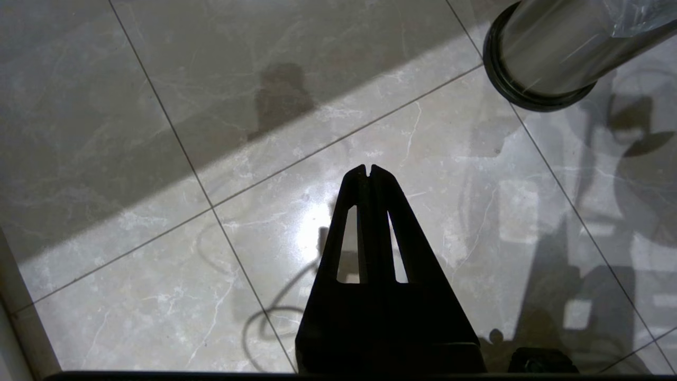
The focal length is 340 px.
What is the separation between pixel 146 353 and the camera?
1.997 ft

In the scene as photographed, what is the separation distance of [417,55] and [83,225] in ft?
2.31

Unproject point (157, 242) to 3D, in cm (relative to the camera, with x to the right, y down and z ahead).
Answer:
(-33.0, 8.1, 62.5)

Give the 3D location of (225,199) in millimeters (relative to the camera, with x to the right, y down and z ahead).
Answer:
(-207, 3, 632)

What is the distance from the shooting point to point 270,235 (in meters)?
0.63

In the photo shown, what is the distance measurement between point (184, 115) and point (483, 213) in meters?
0.59

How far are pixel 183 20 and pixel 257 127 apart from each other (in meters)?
0.27

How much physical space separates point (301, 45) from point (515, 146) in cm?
45.2

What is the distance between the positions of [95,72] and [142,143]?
17.2cm

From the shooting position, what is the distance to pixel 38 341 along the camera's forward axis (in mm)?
620

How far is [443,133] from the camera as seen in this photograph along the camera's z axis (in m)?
0.65

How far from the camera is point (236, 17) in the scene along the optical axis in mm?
672

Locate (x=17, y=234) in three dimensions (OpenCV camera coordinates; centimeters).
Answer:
(-59.7, 6.6, 63.7)

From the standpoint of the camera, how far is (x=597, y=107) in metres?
0.65

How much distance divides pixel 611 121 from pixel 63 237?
1049mm

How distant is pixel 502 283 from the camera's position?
0.62 meters

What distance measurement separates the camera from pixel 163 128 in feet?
2.12

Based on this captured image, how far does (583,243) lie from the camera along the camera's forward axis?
2.044 feet
